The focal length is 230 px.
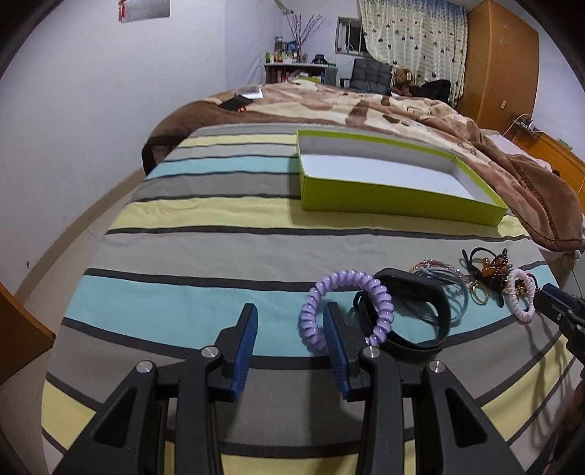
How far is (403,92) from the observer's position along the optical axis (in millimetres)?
1711

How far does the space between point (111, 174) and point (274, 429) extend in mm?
1535

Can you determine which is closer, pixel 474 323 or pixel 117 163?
pixel 474 323

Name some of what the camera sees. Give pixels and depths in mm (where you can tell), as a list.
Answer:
- black wristband [405,314]: 131 mm
- purple coil bracelet [346,310]

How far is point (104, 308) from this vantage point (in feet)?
0.393

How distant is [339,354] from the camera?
8.0cm

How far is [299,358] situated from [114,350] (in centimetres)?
11.8

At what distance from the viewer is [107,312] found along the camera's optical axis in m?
0.118

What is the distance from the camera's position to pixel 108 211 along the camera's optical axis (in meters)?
1.051

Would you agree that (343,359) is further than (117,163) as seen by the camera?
No

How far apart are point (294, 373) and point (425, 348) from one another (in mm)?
75

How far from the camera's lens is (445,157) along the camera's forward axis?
289 millimetres

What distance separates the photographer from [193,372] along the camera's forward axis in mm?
63

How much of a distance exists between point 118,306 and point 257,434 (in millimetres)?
124

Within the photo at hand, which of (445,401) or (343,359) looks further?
(343,359)

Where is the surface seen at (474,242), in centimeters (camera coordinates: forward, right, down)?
(18.5, 20.3, -1.0)

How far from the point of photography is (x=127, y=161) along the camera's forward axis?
1.082 metres

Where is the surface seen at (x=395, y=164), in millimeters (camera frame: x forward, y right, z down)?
(289, 156, -127)
